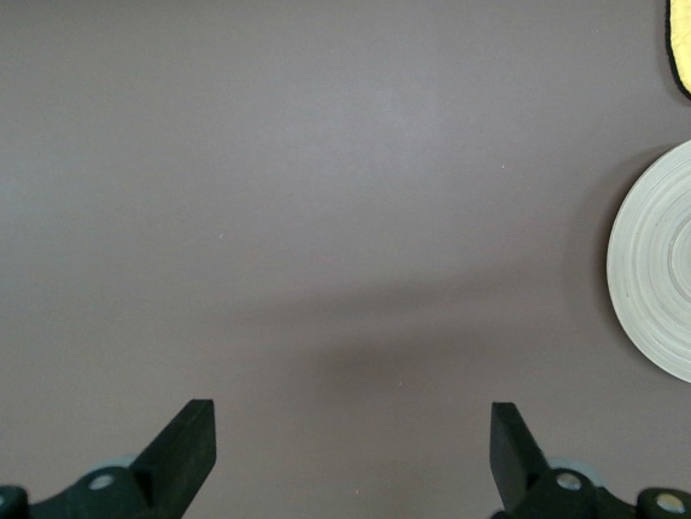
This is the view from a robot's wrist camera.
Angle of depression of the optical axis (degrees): 80 degrees
